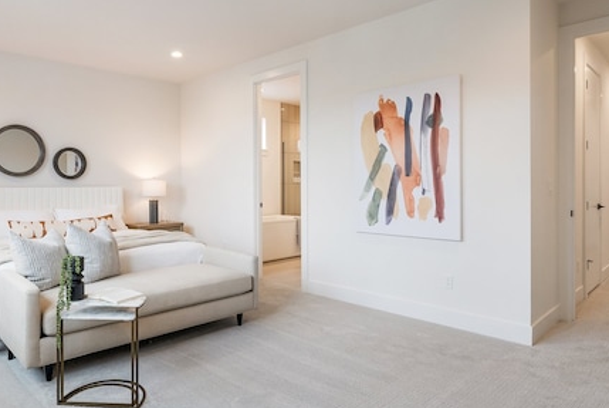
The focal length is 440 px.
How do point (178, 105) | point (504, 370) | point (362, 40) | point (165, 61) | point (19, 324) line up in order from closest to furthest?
point (19, 324) → point (504, 370) → point (362, 40) → point (165, 61) → point (178, 105)

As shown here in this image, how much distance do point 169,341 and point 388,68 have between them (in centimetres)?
298

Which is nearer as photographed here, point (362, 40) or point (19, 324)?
point (19, 324)

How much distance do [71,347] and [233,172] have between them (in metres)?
3.27

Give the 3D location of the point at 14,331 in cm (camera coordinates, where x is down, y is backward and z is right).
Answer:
(77, -251, -174)

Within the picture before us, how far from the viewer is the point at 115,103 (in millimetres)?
5601

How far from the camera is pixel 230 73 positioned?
18.2ft

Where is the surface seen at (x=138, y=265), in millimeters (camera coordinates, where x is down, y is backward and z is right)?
(524, -3684, -1433)

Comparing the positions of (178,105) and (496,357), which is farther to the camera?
(178,105)

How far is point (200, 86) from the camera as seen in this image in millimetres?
5974

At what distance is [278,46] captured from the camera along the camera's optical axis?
4.78 metres

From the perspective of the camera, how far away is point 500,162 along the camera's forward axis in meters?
3.51

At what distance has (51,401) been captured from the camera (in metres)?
2.29

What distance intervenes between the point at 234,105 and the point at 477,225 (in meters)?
3.21

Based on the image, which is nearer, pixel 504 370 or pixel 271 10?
pixel 504 370

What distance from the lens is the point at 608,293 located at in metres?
5.03

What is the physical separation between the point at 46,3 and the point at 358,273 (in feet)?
12.0

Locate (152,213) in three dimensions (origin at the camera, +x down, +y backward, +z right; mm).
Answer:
(133, -5806, -2069)

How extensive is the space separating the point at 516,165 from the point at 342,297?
197cm

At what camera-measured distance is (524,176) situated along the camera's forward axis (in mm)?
3409

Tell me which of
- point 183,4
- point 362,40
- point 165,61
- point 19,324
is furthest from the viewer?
point 165,61

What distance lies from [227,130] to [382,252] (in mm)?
2611

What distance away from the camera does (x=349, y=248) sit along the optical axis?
4420 millimetres
